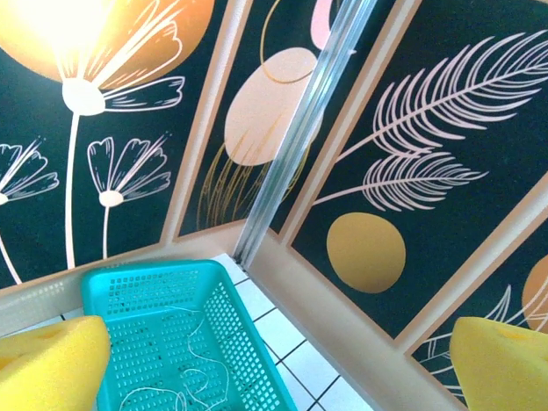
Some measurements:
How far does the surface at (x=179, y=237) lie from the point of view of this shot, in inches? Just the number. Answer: 28.5
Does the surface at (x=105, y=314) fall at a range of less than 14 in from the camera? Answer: No.
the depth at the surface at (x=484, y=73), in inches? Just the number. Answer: 21.1
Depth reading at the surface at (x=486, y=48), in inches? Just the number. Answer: 20.8
